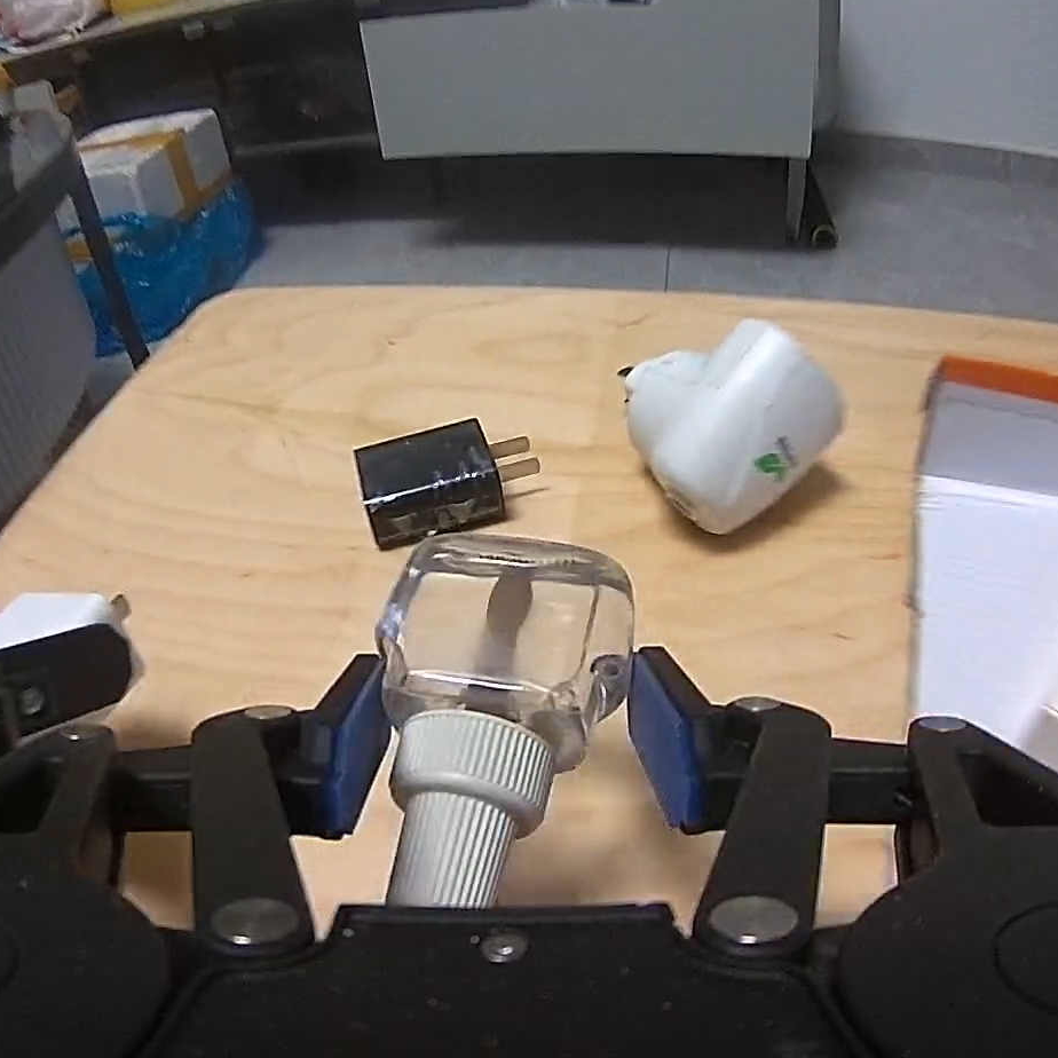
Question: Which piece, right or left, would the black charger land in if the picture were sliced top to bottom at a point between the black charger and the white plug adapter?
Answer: left

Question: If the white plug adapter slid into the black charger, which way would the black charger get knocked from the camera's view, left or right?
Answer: left

